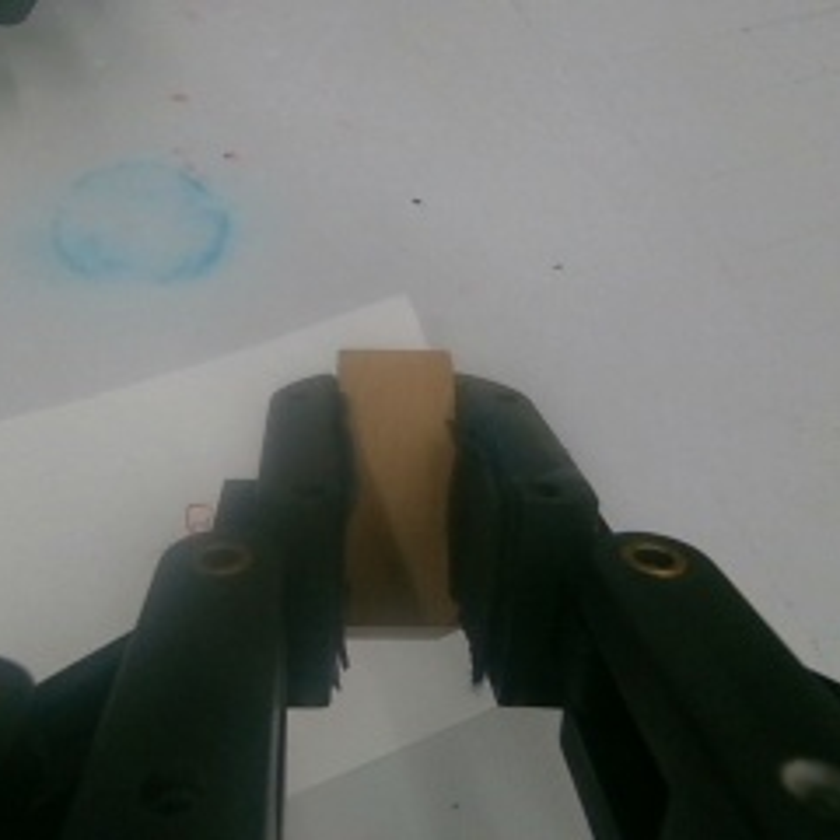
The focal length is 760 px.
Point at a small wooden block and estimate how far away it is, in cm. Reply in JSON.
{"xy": [397, 383], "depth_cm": 10.2}
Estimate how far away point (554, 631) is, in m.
0.079
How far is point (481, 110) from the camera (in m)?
0.247
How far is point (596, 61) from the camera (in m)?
0.265
